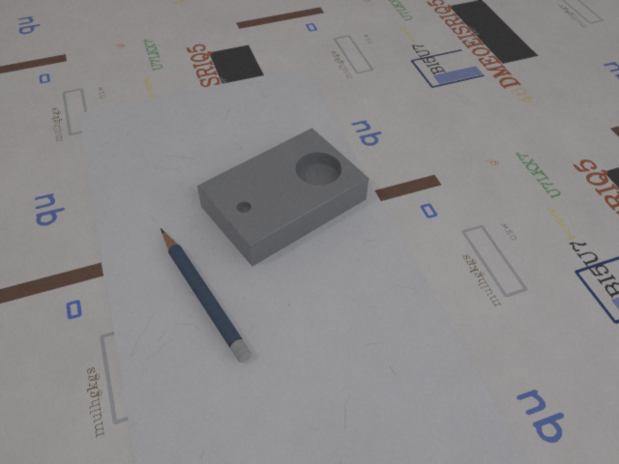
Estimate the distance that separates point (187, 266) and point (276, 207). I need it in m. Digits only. 0.07
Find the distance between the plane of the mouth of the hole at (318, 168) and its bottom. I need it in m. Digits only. 0.01
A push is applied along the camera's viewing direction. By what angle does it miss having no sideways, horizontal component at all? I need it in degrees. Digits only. 39
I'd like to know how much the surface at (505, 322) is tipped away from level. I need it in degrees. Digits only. 0
